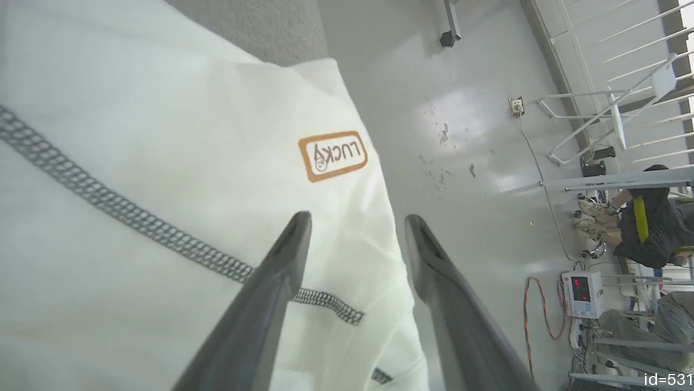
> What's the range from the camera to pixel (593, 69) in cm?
220.1
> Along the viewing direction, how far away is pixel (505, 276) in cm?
109.9
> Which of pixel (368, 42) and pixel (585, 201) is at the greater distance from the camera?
pixel (585, 201)
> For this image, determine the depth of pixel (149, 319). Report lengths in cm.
11.3
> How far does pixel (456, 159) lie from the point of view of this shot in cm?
101.8
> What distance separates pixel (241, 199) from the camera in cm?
14.2
